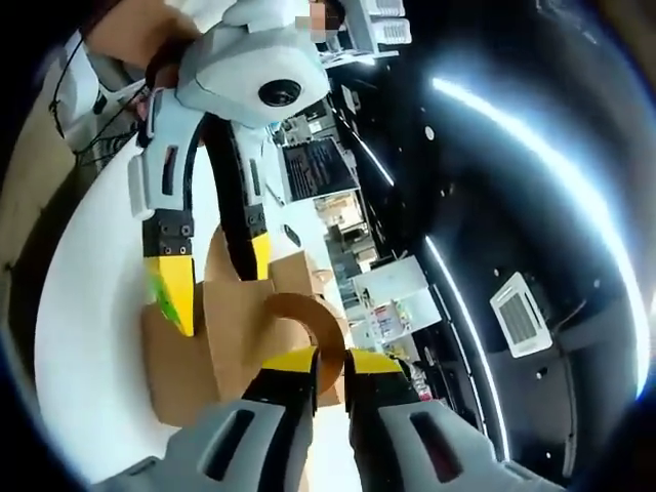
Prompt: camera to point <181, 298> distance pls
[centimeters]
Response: 8.9 cm

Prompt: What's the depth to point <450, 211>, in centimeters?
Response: 308.4 cm

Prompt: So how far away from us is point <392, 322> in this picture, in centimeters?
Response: 370.2 cm

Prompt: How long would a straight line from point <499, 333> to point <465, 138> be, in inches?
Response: 109.9 in

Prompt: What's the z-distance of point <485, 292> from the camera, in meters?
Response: 2.619 m

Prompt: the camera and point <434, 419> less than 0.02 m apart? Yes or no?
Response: no

